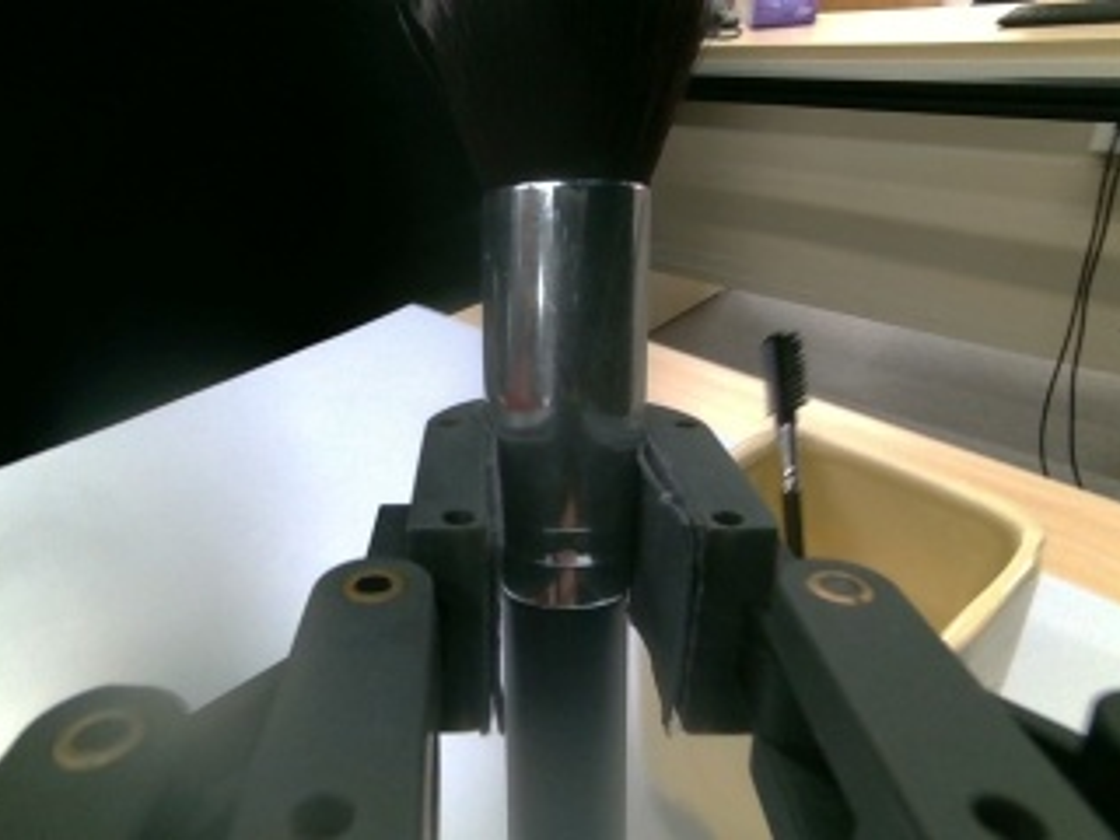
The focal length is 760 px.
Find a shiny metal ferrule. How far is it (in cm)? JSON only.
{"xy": [561, 225], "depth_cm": 7.3}
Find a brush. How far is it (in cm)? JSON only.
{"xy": [785, 369], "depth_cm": 22.6}
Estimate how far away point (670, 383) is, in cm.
52.4
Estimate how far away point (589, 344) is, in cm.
7.6
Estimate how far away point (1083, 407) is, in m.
1.27
